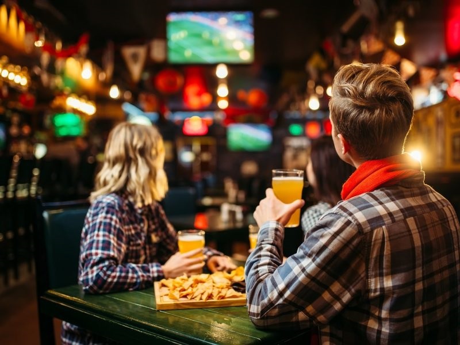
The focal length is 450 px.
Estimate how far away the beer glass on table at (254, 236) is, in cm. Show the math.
Opposite edges: (252, 224), (252, 249)
Physical size ≈ 11.7 cm
Apparent size = 249 - 224 = 25 px
Depth = focal length · physical size / apparent size = 450 · 11.7 / 25 = 210.6 cm
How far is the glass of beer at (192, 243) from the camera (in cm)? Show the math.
Opposite edges: (177, 241), (205, 241)
Physical size ≈ 11.8 cm
Apparent size = 205 - 177 = 28 px
Depth = focal length · physical size / apparent size = 450 · 11.8 / 28 = 189.6 cm
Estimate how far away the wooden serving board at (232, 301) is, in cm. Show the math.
Opposite edges: (154, 295), (245, 296)
Physical size ≈ 30.7 cm
Apparent size = √((245 - 154)² + (296 - 295)²) = 91 px
Depth = focal length · physical size / apparent size = 450 · 30.7 / 91 = 151.8 cm
